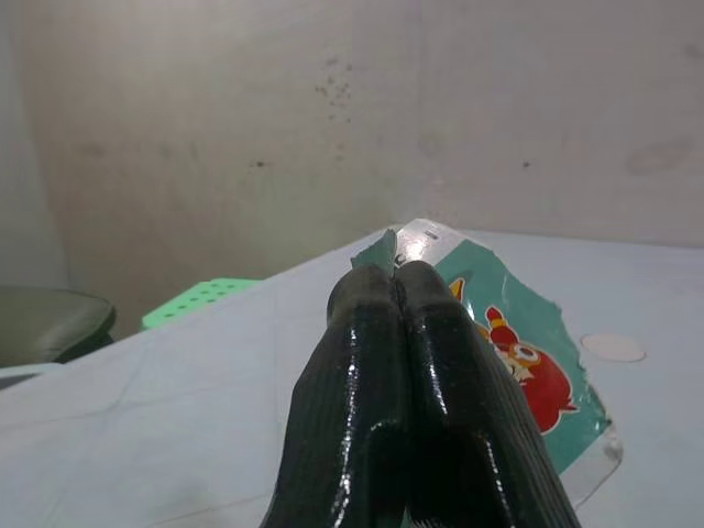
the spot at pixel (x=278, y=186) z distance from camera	101.2 cm
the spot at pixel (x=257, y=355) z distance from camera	37.5 cm
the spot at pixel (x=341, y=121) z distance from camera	90.6 cm
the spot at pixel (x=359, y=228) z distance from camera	93.9 cm
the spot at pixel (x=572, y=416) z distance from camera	9.9 cm
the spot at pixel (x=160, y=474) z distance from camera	24.8 cm
